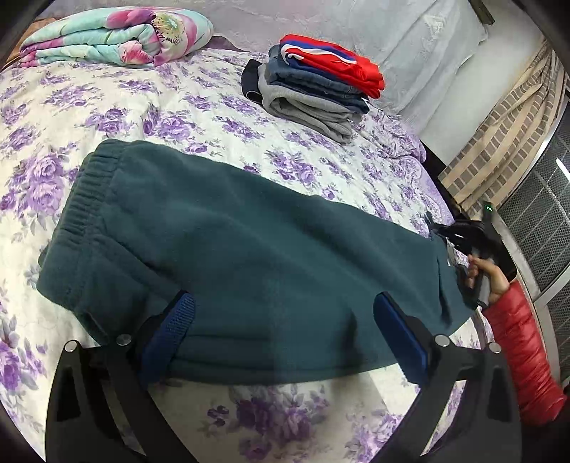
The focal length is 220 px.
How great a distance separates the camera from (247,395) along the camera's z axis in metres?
0.085

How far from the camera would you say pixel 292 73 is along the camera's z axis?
32.0cm

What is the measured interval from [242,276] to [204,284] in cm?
2.1

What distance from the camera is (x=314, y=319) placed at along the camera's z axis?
119 millimetres

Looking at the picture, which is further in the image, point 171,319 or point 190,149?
point 190,149

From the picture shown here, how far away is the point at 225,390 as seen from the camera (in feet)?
0.269

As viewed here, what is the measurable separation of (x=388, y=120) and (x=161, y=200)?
0.954 m

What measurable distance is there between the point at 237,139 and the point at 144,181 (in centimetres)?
16.0

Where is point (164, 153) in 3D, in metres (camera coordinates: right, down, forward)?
(-0.069, -0.046, 0.108)

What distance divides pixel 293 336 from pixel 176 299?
0.208 ft

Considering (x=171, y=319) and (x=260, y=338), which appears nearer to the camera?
(x=171, y=319)

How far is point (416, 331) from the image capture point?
69 mm

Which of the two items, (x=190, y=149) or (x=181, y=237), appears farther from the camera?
(x=190, y=149)

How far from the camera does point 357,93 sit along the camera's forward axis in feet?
1.272

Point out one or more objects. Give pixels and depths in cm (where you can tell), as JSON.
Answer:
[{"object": "floral bedspread", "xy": [118, 117], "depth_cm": 13.3}, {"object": "teal pants", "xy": [231, 249], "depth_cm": 11.2}, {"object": "folded floral quilt", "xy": [118, 36]}]

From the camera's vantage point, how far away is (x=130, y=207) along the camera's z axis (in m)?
0.088

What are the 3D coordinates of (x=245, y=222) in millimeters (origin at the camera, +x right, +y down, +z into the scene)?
(-22, -6, 128)

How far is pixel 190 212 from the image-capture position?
10.6cm
